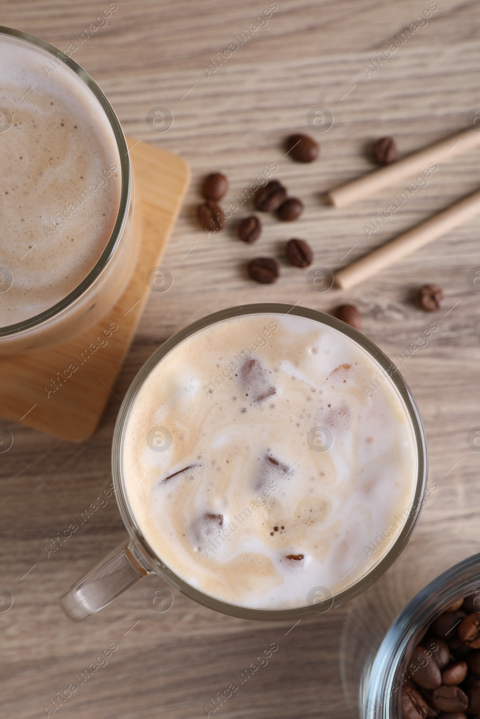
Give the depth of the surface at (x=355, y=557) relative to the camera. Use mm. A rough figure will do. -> 234
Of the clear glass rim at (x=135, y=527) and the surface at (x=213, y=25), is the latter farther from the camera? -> Yes
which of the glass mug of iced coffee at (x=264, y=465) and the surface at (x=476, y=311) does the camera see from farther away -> surface at (x=476, y=311)
